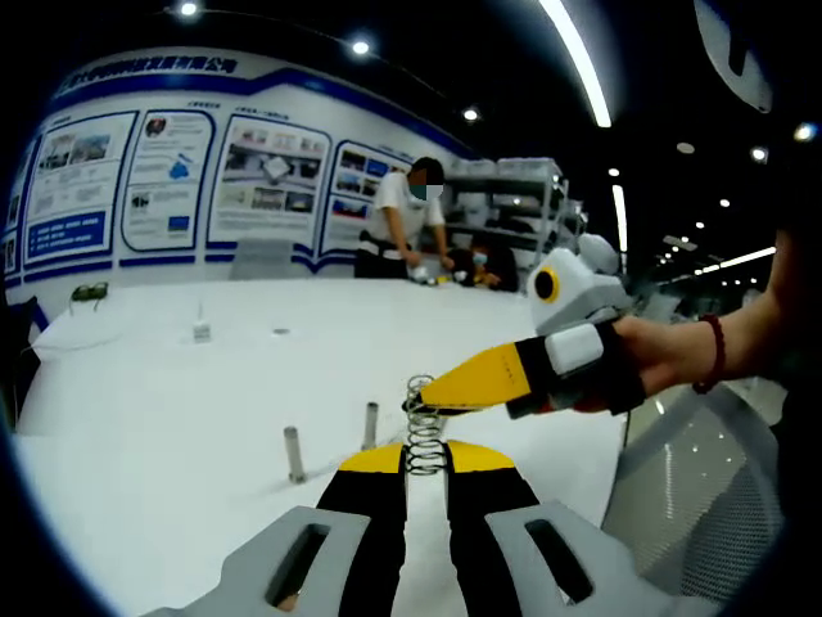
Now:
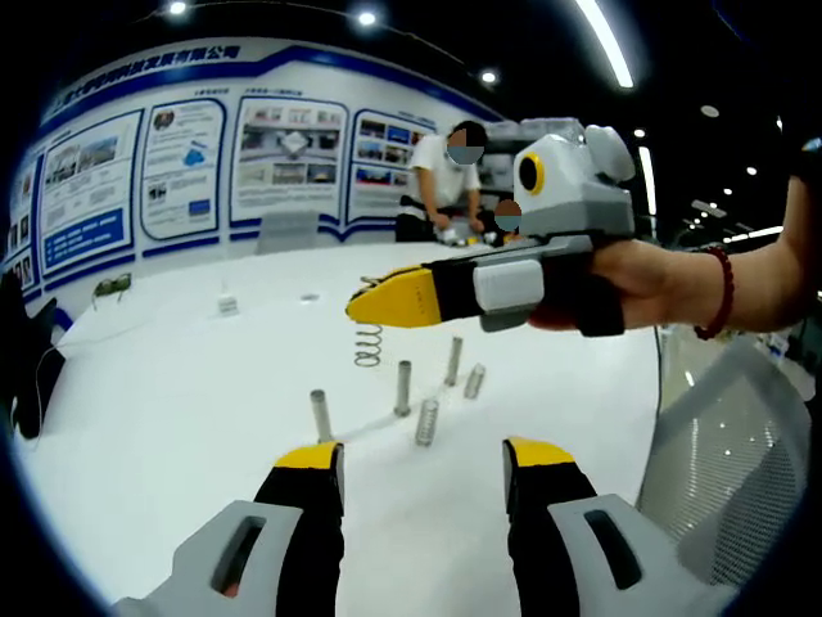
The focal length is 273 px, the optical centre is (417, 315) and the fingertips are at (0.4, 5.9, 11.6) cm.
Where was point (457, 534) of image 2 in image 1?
[437, 557]
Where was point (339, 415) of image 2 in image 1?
[309, 452]
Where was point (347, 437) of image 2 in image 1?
[319, 473]
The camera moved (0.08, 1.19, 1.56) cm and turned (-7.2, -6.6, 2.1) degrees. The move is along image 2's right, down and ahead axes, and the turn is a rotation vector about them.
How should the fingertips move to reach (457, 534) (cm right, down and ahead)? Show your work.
Match in image 1: (437, 557)
Lens distortion: too large to triangulate
Estimated depth ≈ 14.0 cm
Right of the camera ≈ 2.7 cm
Down from the camera ≈ 14.9 cm
Offset = (right, down, depth) − fingertips = (2.7, 14.9, 14.0) − (0.4, 5.9, 11.6) = (2.3, 9.0, 2.4) cm
Between the fingers? no
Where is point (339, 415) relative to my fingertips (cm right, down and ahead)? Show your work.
Match in image 1: (309, 452)
Lens distortion: too large to triangulate
Estimated depth ≈ 24.4 cm
Right of the camera ≈ -7.6 cm
Down from the camera ≈ 9.7 cm
Offset = (right, down, depth) − fingertips = (-7.6, 9.7, 24.4) − (0.4, 5.9, 11.6) = (-8.0, 3.8, 12.8) cm
Between the fingers? no
